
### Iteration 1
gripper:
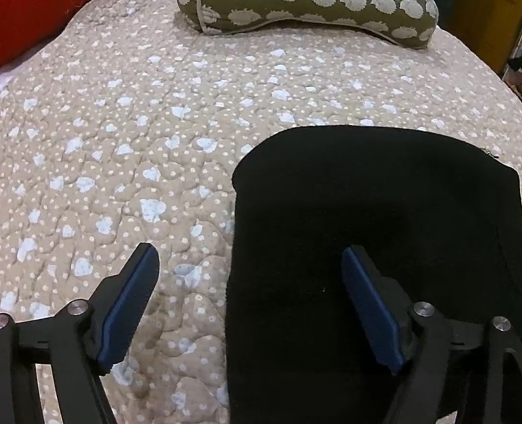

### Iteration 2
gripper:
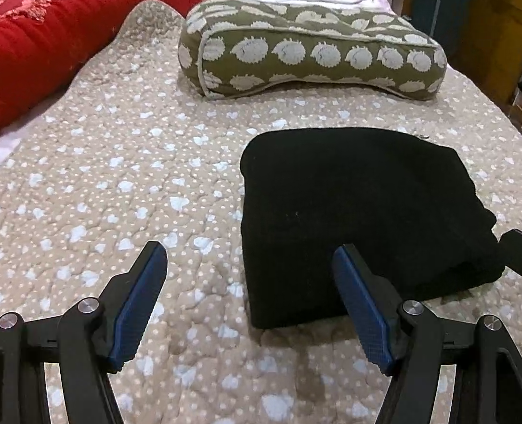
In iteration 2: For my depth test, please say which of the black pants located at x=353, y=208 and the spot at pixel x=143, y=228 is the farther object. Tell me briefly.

the spot at pixel x=143, y=228

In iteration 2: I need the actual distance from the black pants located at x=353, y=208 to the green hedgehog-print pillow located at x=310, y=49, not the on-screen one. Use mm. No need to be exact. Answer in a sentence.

That's roughly 251 mm.

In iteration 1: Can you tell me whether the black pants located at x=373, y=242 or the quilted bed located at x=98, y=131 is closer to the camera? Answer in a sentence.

The black pants are nearer the lens.

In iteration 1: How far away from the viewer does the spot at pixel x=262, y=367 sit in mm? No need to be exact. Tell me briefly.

Approximately 106 mm.

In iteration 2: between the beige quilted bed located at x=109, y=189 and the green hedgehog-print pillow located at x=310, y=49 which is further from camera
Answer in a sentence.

The green hedgehog-print pillow is the more distant one.

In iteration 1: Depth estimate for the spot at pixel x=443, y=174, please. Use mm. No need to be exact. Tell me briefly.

Looks like 146 mm.

